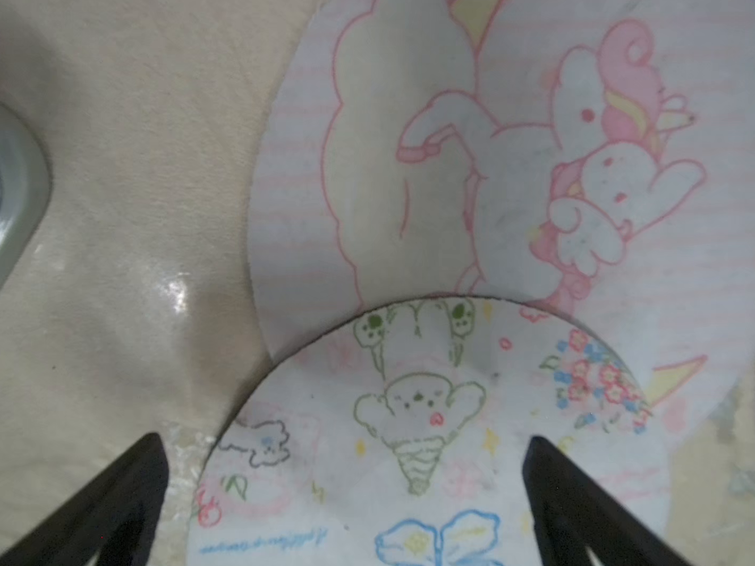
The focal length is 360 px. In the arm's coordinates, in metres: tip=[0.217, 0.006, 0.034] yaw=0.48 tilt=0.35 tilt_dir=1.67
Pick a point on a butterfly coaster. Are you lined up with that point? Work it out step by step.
Butterfly coaster: at (413, 423)
Going straight down, the gripper lands at: (354, 413)
Gap right in the picture ≈ 0.020 m
Gap up in the picture ≈ -0.005 m
Picture right, in the arm's axes = (cos(yaw), sin(yaw)) = (cos(0.48), sin(0.48)) = (0.887, 0.462)
Picture up, in the arm's axes = (-sin(yaw), cos(yaw)) = (-0.462, 0.887)
Move = gap right · picture right + gap up · picture up = 0.020 · (0.887, 0.462) + (-0.005) · (-0.462, 0.887) = (0.020, 0.005) m
Target = tip + move = (0.217, 0.006) + (0.020, 0.005) = (0.237, 0.011) m
Distance to move = √(0.020² + 0.005²) = 0.021 m
Lined up (within 0.02 m)? 0.021 ≥ 0.02, so no
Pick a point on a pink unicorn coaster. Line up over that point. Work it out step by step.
Pink unicorn coaster: at (468, 137)
Going straight down, the gripper lands at: (354, 413)
Gap right in the picture ≈ 0.034 m
Gap up in the picture ≈ 0.080 m
Picture right, in the arm's axes = (cos(yaw), sin(yaw)) = (cos(0.48), sin(0.48)) = (0.887, 0.462)
Picture up, in the arm's axes = (-sin(yaw), cos(yaw)) = (-0.462, 0.887)
Move = gap right · picture right + gap up · picture up = 0.034 · (0.887, 0.462) + 0.080 · (-0.462, 0.887) = (-0.007, 0.087) m
Target = tip + move = (0.217, 0.006) + (-0.007, 0.087) = (0.210, 0.093) m
Distance to move = √((-0.007)² + 0.087²) = 0.087 m
Already lined up (within 0.02 m)? 0.087 ≥ 0.02, so no
